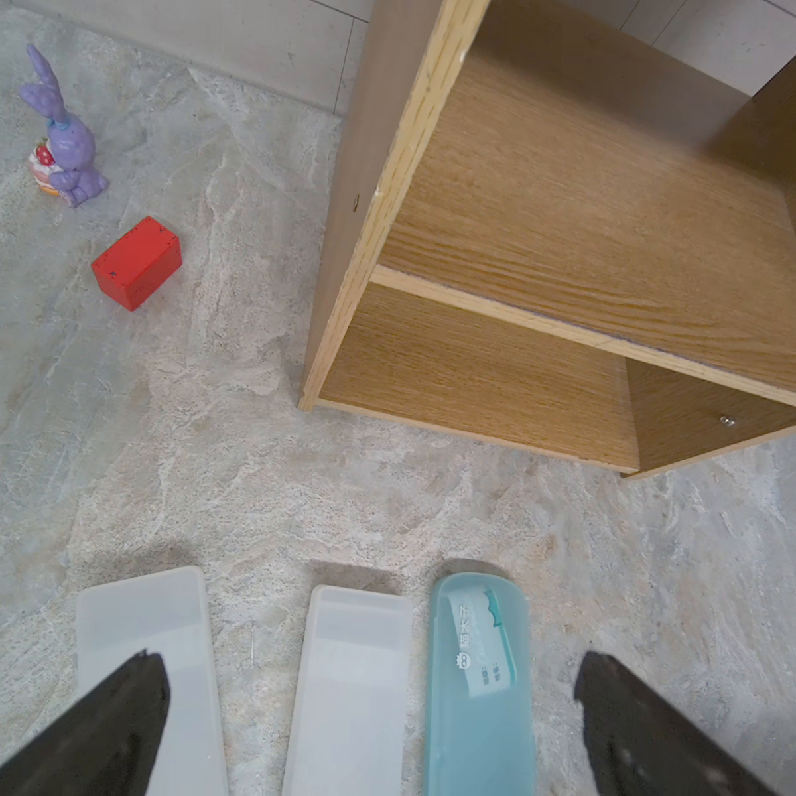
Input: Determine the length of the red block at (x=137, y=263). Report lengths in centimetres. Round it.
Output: 6cm.
